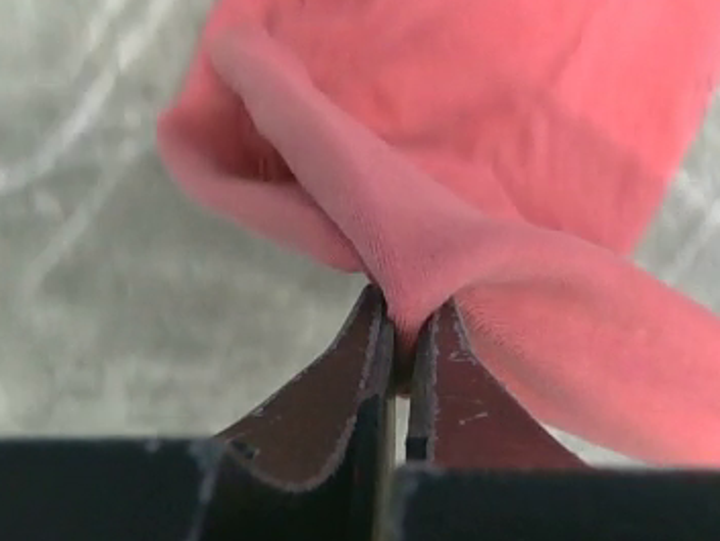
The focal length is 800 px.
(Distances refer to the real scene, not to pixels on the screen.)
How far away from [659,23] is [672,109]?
0.044m

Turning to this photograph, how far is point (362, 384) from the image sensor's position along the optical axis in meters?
0.098

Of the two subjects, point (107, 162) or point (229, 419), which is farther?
point (229, 419)

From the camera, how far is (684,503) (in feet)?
0.105

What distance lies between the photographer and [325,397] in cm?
9.5

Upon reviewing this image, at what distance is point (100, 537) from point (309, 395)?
0.204 ft

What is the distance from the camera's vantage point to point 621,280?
174mm

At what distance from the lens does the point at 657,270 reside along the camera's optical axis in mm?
422

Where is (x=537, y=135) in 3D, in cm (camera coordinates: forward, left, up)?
(34.9, -8.0, 6.0)

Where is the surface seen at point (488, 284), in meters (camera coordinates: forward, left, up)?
(0.155, -0.025, -0.003)

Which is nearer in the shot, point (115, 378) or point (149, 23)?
point (149, 23)

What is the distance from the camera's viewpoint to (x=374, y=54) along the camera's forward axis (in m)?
0.306

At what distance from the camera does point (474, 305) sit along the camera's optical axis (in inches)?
6.25

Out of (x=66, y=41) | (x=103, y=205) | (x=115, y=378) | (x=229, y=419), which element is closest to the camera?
(x=66, y=41)

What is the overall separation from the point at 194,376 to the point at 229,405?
0.068 ft

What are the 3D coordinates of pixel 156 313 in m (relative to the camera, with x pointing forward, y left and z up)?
(0.309, 0.075, -0.015)

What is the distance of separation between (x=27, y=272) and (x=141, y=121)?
6.4cm

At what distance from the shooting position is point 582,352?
0.179 meters

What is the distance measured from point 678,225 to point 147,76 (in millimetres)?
285

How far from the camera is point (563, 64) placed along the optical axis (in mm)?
345

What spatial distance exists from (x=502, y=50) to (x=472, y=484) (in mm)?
317

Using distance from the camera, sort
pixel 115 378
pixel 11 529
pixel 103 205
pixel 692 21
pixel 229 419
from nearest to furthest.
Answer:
pixel 11 529, pixel 103 205, pixel 115 378, pixel 229 419, pixel 692 21

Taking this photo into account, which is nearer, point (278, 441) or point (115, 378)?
point (278, 441)
